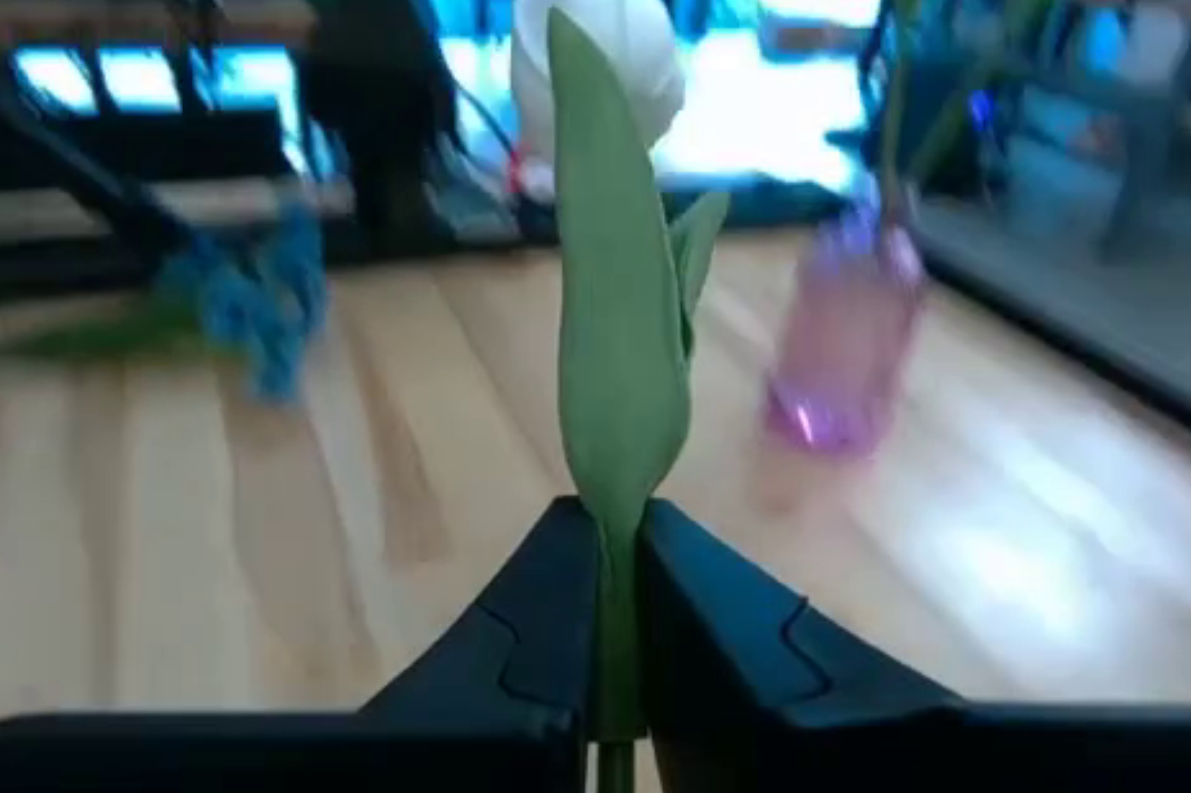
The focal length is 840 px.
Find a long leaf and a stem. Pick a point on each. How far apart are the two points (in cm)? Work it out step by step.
Long leaf: at (622, 368), depth: about 10.5 cm
Stem: at (617, 753), depth: about 9.9 cm
Difference in the image plane: about 4.6 cm
Depth difference = 10.5 - 9.9 = 0.6 cm
Distance = sqrt(difference in the image plane^2 + depth difference^2) = sqrt(4.6^2 + 0.6^2) = 4.6 cm
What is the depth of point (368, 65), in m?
0.499
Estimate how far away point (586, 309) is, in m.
0.107
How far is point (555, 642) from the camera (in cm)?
6.8
